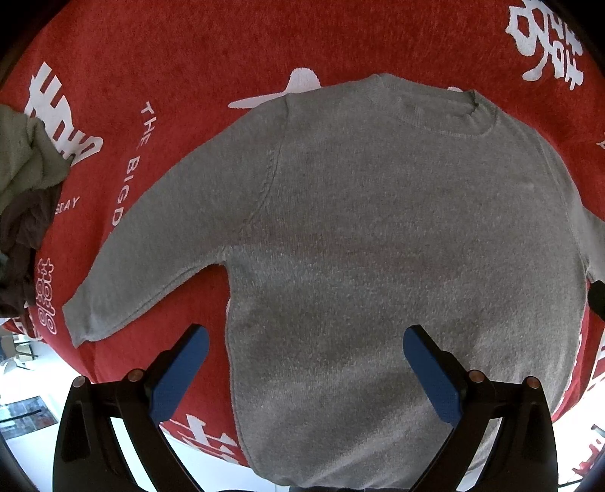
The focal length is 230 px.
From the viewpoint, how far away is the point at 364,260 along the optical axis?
16.3 centimetres

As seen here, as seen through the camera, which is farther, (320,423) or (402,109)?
(402,109)

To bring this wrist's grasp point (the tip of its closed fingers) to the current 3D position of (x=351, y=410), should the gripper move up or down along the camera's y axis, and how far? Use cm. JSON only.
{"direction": "down", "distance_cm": 8.1}

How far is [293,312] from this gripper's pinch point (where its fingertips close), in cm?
3.5

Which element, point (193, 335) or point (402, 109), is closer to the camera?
point (193, 335)

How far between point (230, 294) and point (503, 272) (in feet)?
0.76

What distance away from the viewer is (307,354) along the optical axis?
0.16 metres

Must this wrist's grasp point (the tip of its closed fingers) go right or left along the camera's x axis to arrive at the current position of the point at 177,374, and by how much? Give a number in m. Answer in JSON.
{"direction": "left", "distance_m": 0.050}

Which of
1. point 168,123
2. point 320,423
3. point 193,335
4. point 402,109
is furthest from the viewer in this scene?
point 168,123

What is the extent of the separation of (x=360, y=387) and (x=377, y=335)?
0.04 m

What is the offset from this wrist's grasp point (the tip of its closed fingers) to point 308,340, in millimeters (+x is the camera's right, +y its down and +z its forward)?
(3, 25, 29)

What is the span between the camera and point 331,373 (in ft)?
0.50

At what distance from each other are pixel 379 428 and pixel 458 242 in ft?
0.53

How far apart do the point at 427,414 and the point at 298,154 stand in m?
0.24

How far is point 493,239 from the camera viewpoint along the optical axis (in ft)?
0.49

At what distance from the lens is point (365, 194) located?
172 millimetres

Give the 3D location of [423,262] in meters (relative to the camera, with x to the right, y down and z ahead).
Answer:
(0.088, 0.003, 0.156)

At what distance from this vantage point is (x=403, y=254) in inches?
6.29

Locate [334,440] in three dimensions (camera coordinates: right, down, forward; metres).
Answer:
(0.024, 0.149, 0.146)

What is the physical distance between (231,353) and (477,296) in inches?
7.91

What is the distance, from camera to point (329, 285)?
0.535ft

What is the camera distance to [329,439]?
146 millimetres

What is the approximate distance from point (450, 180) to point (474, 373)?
164 mm

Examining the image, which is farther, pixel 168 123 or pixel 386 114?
pixel 168 123

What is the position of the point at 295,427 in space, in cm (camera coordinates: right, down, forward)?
(-0.7, 13.7, 15.3)

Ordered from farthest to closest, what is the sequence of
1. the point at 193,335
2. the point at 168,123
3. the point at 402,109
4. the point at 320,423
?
the point at 168,123
the point at 402,109
the point at 320,423
the point at 193,335

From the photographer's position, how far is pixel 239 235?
17.7 cm
